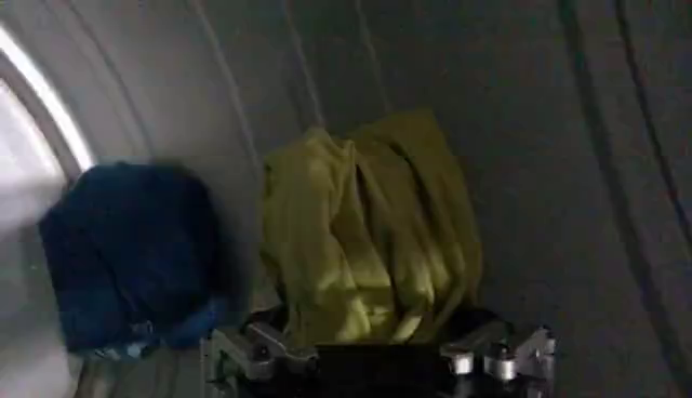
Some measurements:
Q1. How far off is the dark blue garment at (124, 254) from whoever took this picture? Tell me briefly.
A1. Approximately 21.4 centimetres.

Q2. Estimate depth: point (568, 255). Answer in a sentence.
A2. That's 15.6 centimetres.

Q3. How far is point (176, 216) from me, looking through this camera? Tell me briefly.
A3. 21.2 centimetres.

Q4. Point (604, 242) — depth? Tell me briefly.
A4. Roughly 15.0 centimetres from the viewpoint.

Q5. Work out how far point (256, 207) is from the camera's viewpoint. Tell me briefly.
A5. Estimated at 21.4 centimetres.

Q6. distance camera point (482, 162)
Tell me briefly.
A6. Looks like 16.2 centimetres.

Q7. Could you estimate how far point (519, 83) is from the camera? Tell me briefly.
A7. Roughly 15.1 centimetres.

